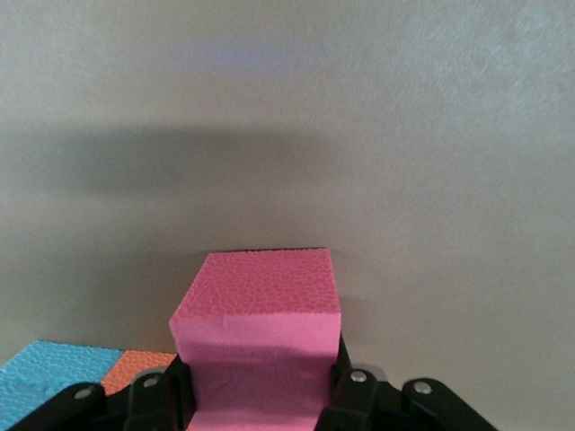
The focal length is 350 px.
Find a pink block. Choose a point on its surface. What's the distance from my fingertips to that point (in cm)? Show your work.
Where the fingertips would meet: at (266, 343), depth ≈ 16.4 cm
Pink block: at (256, 322), depth ≈ 11.6 cm
Forward = object depth − fingertip depth = 11.6 − 16.4 = -4.8 cm
Right of the fingertips ≈ 0.0 cm
Down from the fingertips ≈ -2.4 cm
Straight-line distance = √(forward² + right² + down²) = √((-4.8)² + 0.0² + (-2.4)²) = 5.4 cm
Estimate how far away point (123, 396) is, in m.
0.112
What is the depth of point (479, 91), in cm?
14.4
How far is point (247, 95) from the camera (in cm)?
15.4
